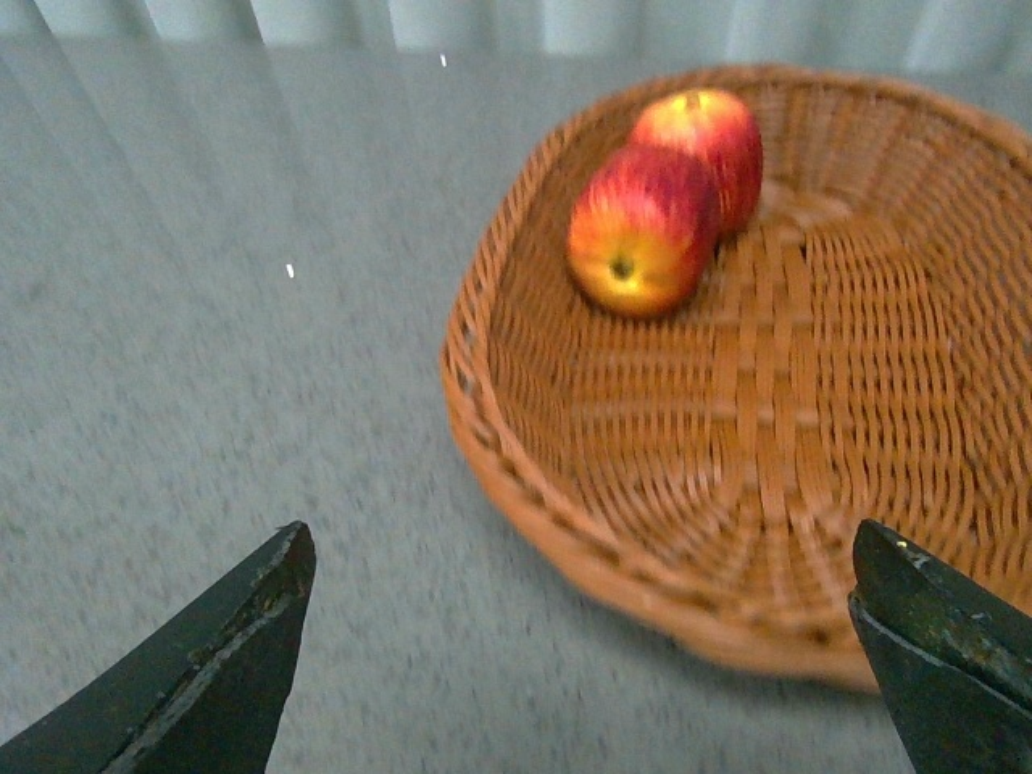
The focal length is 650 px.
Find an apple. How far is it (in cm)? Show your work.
Location: (647, 210)
Edge pixels: (616, 312), (670, 148)
Size in the image = sqrt((670 - 616)**2 + (312 - 148)**2) = 173 px
Actual size ~ 7.2 cm
Distance = focal length * actual size / size in the image = 650 * 7.2 / 173 = 27.1 cm
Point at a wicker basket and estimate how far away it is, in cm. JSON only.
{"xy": [694, 460], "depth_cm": 24.1}
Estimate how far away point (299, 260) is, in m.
0.373
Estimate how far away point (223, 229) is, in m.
0.403
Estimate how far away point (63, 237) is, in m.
0.411
